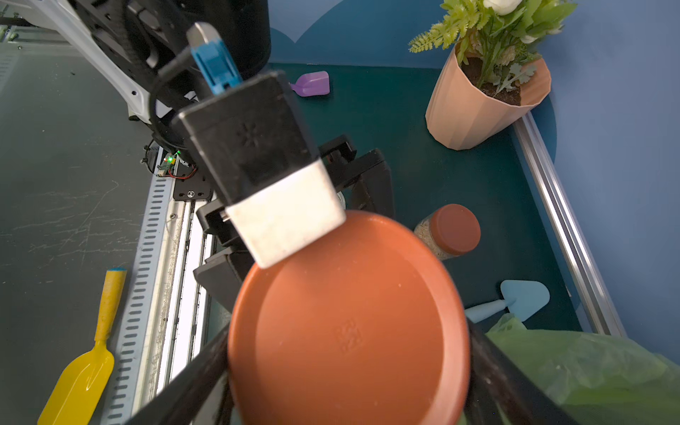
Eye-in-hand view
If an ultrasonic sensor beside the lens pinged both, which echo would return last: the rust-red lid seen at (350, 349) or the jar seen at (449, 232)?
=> the jar
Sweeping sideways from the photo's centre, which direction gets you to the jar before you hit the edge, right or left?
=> right
